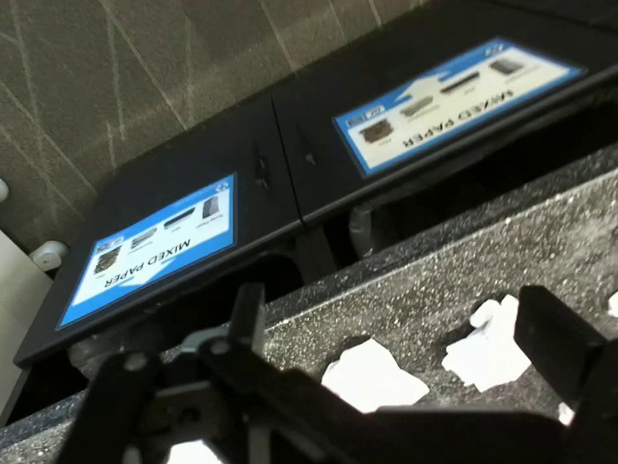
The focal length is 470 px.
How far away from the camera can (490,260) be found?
43.2 centimetres

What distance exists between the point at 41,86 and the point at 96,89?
0.122m

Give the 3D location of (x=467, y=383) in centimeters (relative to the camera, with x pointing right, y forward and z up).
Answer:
(17.3, 52.0, -16.6)

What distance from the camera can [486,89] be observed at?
0.636 metres

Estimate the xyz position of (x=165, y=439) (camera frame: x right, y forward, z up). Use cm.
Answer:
(-3.3, 10.9, -4.8)

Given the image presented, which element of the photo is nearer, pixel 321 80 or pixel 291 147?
pixel 291 147

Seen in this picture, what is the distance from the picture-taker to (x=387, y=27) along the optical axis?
1090 mm

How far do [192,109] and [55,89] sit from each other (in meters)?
0.316

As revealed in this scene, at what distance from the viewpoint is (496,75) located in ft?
2.160

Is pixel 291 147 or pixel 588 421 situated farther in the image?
pixel 291 147

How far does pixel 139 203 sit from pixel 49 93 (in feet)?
1.468

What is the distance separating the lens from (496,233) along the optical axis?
41.8 centimetres

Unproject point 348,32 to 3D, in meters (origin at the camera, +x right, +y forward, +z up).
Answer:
(0.094, 1.133, 0.477)

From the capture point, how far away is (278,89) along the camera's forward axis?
1.081m

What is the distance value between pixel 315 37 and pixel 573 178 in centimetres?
85.8

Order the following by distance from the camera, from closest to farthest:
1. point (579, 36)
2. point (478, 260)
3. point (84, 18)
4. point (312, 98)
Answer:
point (478, 260), point (579, 36), point (312, 98), point (84, 18)

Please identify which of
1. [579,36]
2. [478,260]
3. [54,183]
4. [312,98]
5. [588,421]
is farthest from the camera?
[54,183]

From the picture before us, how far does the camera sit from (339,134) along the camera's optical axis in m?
0.741

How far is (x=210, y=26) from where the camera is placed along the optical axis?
1.083m

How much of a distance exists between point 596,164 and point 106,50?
104.0 centimetres

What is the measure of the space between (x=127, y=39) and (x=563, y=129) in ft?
3.042

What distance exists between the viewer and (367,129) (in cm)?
70.7

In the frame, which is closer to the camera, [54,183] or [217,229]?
[217,229]
